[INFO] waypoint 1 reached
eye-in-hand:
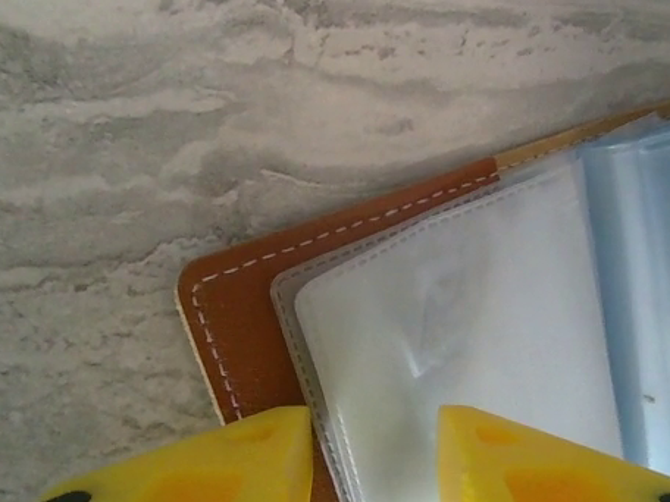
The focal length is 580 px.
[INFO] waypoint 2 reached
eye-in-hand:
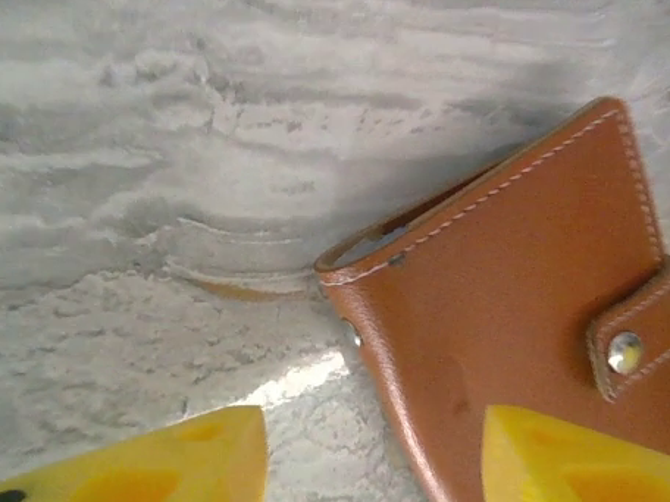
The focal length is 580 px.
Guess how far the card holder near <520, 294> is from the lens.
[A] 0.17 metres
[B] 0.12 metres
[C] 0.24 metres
B
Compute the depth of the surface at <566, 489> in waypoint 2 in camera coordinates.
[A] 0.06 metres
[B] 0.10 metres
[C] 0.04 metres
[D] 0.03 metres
A
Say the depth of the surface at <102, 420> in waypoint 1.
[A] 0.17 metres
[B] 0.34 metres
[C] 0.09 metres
C
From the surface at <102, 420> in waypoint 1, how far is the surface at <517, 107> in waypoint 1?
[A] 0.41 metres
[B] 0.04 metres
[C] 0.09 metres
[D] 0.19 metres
C
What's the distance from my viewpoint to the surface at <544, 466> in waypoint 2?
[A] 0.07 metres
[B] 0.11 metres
A
